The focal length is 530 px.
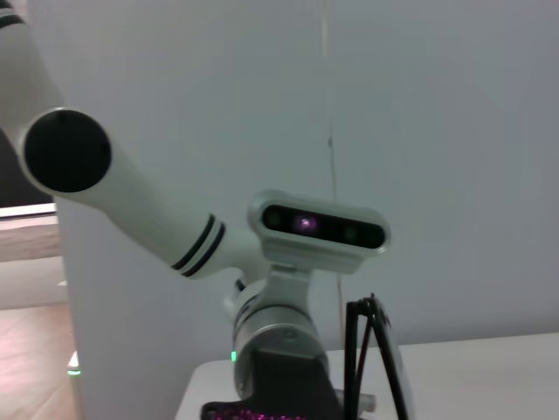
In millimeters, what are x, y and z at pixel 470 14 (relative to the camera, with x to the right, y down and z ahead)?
(232, -247, 671)

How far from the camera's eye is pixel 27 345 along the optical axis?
3.061 m

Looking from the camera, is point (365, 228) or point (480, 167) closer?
point (365, 228)

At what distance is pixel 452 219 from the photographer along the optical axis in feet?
2.386

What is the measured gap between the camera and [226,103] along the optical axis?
0.669 metres

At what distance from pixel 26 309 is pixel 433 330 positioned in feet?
11.716

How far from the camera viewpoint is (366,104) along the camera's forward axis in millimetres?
681

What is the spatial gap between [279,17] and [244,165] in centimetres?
18.7

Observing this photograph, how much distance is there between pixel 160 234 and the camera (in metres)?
0.374

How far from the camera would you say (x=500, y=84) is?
692 mm

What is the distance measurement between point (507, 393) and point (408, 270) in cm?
19.5

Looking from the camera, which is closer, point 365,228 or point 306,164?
point 365,228

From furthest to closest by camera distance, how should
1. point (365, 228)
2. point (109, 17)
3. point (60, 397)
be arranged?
point (60, 397), point (109, 17), point (365, 228)

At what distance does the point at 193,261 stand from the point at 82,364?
1.389 ft

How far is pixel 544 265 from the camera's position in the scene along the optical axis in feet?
2.487

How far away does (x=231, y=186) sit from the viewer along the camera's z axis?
692 millimetres

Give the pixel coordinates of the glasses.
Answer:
[387,360]

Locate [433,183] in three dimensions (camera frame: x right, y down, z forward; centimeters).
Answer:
(19.9, -3.8, 71.2)
